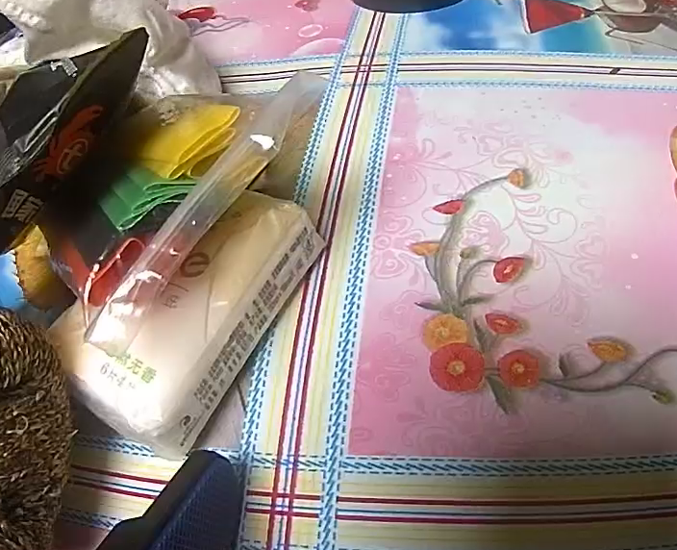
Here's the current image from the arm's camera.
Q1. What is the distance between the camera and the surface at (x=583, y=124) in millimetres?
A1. The camera is 167 millimetres from the surface at (x=583, y=124).

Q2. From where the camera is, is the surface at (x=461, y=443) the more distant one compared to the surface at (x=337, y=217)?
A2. no

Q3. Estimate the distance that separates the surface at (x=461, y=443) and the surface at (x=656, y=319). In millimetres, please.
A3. That's roughly 55 millimetres.

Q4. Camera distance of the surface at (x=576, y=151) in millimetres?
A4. Roughly 160 millimetres.

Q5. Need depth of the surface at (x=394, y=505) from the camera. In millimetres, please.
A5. The camera is 113 millimetres from the surface at (x=394, y=505).

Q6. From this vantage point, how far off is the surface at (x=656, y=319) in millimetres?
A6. Its depth is about 123 millimetres.

